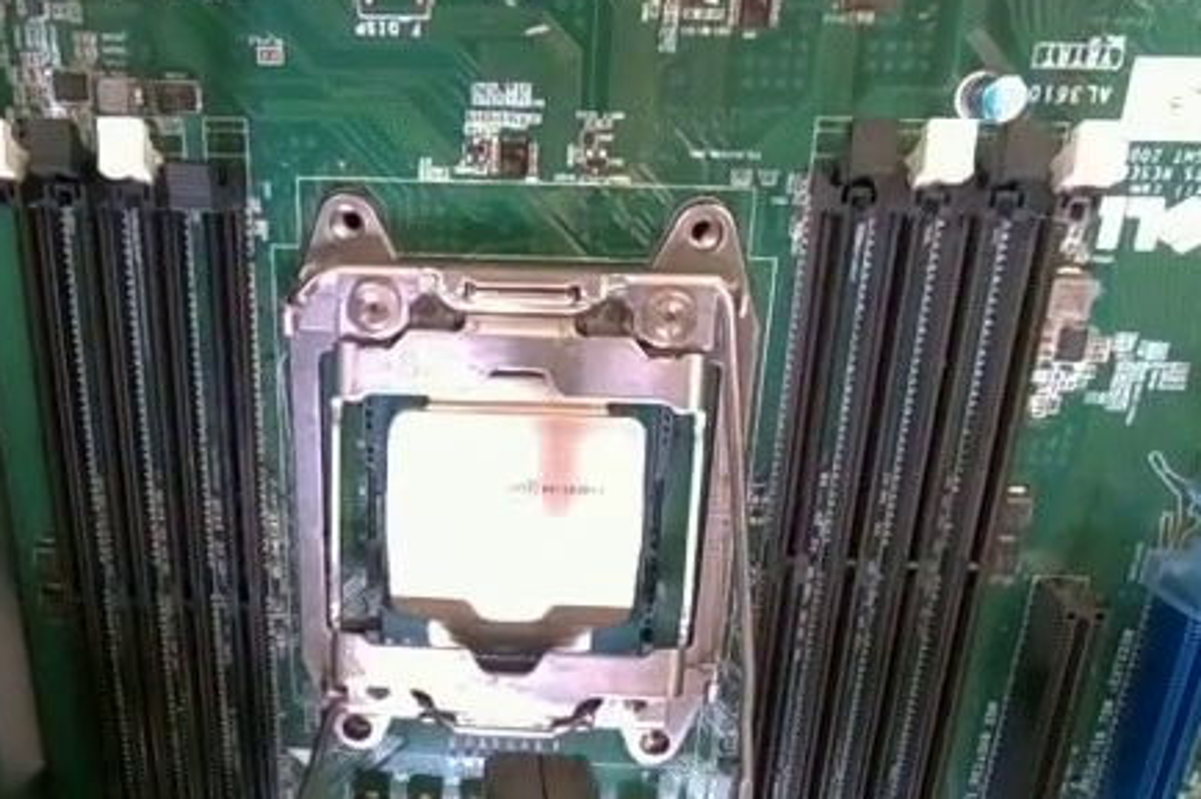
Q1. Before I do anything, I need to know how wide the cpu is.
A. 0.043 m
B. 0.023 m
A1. A

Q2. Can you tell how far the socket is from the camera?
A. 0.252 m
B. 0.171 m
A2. B

